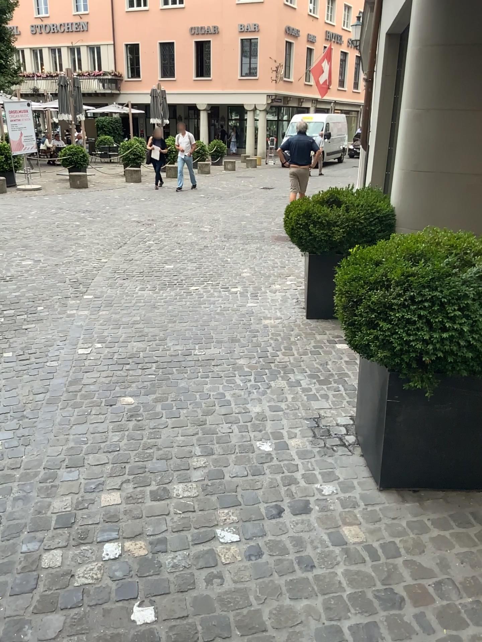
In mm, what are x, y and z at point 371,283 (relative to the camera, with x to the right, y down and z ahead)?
(553, -129, 2242)

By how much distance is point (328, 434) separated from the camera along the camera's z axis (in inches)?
115

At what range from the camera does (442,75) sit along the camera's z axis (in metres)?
3.96

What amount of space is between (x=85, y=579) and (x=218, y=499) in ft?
2.14

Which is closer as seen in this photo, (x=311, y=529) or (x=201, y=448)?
(x=311, y=529)

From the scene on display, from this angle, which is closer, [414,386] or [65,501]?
[414,386]

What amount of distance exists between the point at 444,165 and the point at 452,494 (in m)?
2.69

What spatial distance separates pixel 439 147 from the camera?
4.11 meters

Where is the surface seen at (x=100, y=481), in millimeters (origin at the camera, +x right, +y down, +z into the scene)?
(-656, 789, 2508)

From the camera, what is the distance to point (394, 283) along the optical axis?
2166mm

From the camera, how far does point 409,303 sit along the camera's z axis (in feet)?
6.97

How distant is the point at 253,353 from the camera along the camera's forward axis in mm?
4004

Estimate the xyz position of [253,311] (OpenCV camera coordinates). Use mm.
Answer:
(126, -28, 4973)

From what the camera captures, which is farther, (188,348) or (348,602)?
(188,348)

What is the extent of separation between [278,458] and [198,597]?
36.1 inches

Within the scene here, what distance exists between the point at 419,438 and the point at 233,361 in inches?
69.1

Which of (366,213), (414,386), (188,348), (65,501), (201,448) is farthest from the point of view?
(366,213)

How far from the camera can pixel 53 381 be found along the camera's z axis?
3564 millimetres

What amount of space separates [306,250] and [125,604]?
3.37 metres

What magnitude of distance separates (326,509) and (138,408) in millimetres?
1352

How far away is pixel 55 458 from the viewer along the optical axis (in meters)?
2.69

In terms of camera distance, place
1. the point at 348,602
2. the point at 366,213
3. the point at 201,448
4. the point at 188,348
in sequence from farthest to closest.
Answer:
the point at 366,213, the point at 188,348, the point at 201,448, the point at 348,602

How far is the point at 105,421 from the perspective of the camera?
306cm
